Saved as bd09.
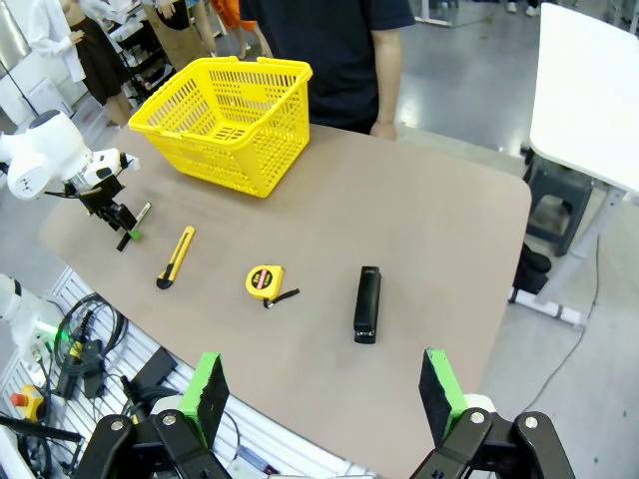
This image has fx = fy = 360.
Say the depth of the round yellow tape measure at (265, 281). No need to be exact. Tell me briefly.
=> Looks like 61cm.
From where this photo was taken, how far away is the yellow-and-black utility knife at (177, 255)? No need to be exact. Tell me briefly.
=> Depth: 69cm.
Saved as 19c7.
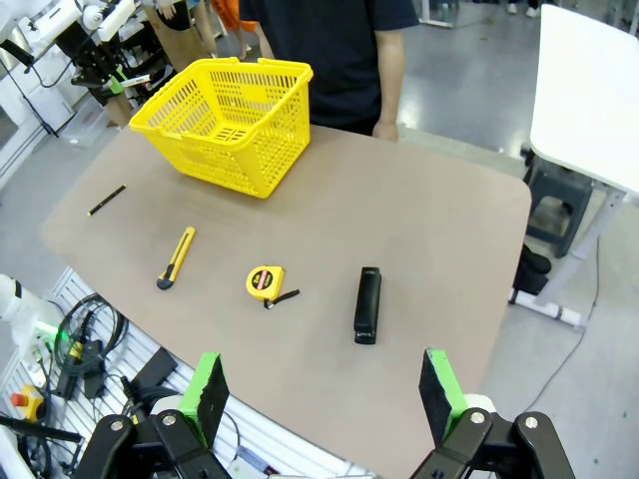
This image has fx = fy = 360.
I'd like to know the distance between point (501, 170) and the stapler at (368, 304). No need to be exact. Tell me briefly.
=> Approximately 168cm.
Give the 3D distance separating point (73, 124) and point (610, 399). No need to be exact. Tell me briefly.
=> Looks like 448cm.
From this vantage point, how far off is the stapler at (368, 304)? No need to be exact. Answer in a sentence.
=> The depth is 53cm.
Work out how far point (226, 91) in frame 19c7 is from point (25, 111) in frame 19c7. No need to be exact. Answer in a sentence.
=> I'd say 381cm.
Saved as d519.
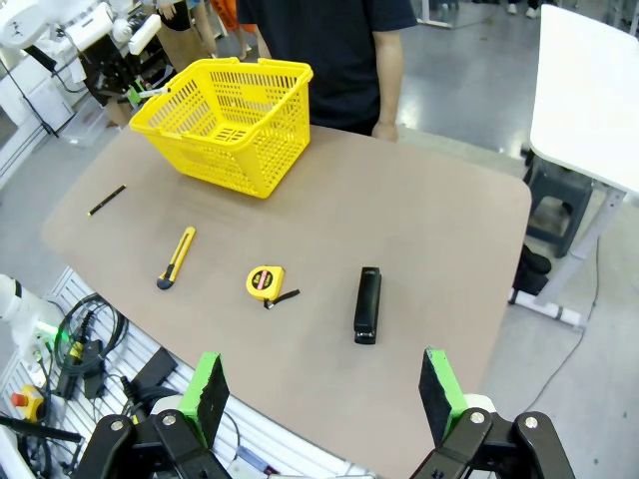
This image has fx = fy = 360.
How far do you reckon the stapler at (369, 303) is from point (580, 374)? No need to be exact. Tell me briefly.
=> Around 129cm, point to point.
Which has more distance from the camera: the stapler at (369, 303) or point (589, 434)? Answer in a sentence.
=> Point (589, 434) is more distant.
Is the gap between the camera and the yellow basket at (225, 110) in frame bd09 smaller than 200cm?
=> Yes
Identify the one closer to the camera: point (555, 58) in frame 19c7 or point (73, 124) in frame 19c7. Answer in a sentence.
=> Point (555, 58) in frame 19c7 is closest.
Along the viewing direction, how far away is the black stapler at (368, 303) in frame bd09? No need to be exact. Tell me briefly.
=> Around 53cm.
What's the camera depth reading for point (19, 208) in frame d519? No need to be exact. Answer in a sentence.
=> It's roughly 255cm from the lens.
